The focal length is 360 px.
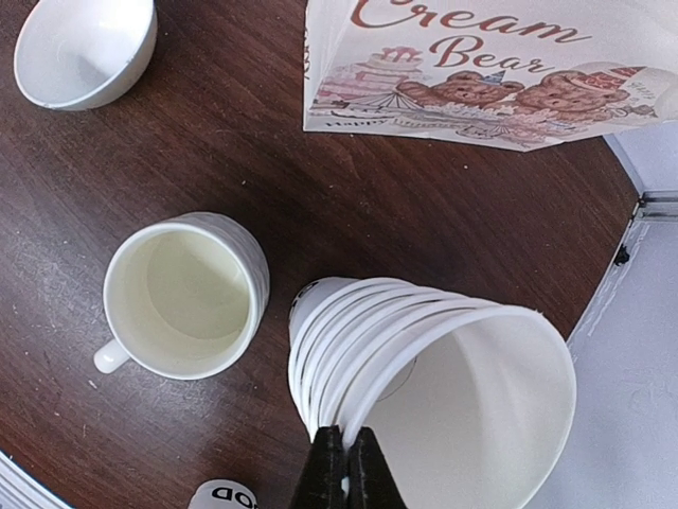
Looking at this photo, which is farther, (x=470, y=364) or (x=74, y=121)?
(x=74, y=121)

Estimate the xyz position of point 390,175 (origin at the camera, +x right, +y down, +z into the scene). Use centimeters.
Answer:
(3.7, -6.1, 28.3)

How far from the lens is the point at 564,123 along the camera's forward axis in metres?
0.20

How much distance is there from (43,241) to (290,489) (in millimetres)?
317

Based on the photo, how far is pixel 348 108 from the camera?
0.673ft

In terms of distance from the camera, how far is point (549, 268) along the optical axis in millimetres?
322

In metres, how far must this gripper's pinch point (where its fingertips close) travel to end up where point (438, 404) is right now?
0.09

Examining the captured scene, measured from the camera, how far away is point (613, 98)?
138 mm

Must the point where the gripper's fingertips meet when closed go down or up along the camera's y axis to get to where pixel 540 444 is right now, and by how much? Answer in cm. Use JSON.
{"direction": "down", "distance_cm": 2.3}

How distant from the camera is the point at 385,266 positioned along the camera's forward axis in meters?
0.29

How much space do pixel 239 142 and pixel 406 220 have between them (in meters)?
0.14

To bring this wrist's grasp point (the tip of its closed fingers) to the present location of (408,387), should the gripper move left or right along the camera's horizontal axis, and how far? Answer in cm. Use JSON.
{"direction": "right", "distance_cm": 3.2}

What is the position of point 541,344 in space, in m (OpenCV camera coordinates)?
(0.068, 0.032, 0.109)

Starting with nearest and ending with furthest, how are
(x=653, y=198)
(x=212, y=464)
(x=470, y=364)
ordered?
(x=470, y=364) → (x=212, y=464) → (x=653, y=198)

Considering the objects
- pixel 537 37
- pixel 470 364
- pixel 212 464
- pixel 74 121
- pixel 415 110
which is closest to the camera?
pixel 537 37

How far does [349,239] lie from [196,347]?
0.14 meters

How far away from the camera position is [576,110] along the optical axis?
16.8 centimetres

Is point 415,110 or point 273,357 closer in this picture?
point 415,110

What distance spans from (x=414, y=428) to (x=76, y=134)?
0.32 metres

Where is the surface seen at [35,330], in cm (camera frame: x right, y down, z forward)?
(-27.6, 7.0, 23.3)

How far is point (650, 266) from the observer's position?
34.3 centimetres

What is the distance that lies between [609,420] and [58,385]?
0.55m

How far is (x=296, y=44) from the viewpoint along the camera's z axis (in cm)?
25.8

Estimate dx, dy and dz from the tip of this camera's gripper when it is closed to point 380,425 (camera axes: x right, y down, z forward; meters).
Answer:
(0.017, 0.033, 0.073)

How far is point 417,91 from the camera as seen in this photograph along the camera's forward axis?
169mm

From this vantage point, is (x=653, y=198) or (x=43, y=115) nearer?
(x=43, y=115)

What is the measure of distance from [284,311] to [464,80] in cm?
20.6
